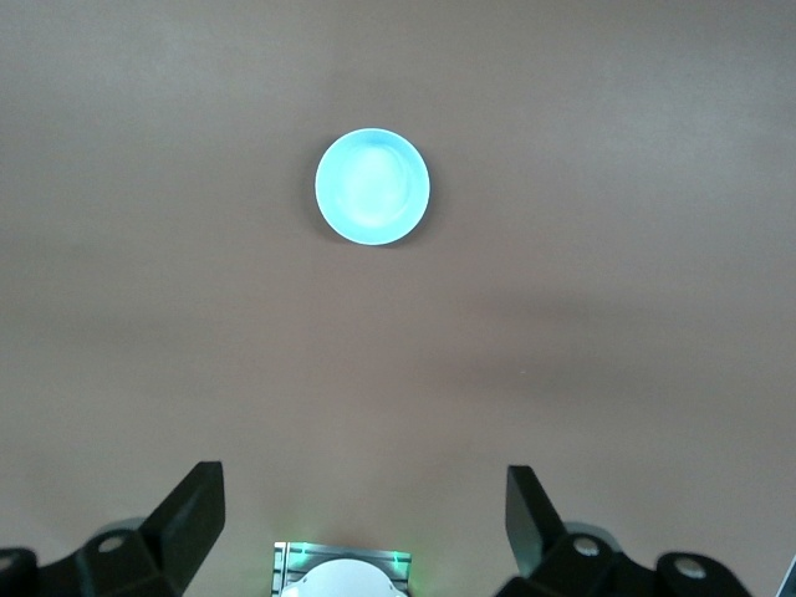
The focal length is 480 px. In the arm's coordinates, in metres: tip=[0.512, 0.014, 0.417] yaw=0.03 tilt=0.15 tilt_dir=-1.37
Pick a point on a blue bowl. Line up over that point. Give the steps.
Blue bowl: at (371, 179)
Going straight down, the gripper lands at: (379, 259)
Error right in the picture ≈ -0.007 m
Error up in the picture ≈ 0.093 m
Picture right, in the arm's axes = (cos(yaw), sin(yaw)) = (cos(0.03), sin(0.03)) = (1.000, 0.030)
Picture up, in the arm's axes = (-sin(yaw), cos(yaw)) = (-0.030, 1.000)
Move = error right × picture right + error up × picture up = -0.007 × (1.000, 0.030) + 0.093 × (-0.030, 1.000) = (-0.010, 0.093) m
Goal = tip + move = (0.512, 0.014) + (-0.010, 0.093) = (0.502, 0.107) m
Length of the move = √((-0.010)² + 0.093²) = 0.094 m
Lined up before moving (within 0.02 m)? 0.094 ≥ 0.02, so no
